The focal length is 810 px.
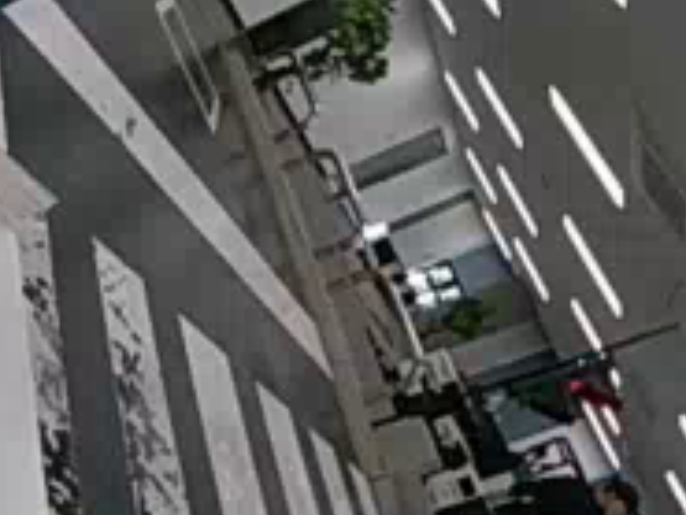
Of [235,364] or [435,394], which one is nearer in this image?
[235,364]

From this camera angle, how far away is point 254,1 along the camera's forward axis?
1105.8cm

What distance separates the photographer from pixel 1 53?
105.75 inches

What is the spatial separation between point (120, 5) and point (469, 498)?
6.271m

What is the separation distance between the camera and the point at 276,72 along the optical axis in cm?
883.7

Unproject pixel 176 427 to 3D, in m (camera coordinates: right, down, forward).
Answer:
(-0.614, 0.624, 2.904)

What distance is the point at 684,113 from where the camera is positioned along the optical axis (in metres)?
5.027

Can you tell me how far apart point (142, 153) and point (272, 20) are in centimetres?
780.6

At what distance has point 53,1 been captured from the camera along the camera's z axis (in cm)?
350.6

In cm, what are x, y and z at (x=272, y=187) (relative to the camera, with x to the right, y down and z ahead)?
(-69.0, -66.8, 761.6)

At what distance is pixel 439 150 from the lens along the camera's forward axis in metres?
12.429

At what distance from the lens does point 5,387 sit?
529mm

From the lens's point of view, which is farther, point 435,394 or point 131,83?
point 435,394

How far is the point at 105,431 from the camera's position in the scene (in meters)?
2.331

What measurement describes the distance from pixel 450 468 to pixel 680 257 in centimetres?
364.9

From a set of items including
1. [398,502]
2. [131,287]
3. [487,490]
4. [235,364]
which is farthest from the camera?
[487,490]

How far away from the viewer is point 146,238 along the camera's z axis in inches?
136.26

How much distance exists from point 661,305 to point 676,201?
1.696m

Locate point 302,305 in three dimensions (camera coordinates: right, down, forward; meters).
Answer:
(-0.372, 0.401, 6.848)

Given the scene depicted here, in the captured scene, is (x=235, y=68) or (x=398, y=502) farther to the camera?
(x=235, y=68)

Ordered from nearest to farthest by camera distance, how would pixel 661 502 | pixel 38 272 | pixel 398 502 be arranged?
pixel 38 272 < pixel 398 502 < pixel 661 502

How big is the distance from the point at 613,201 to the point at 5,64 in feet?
18.285

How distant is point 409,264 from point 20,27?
1039.4 cm
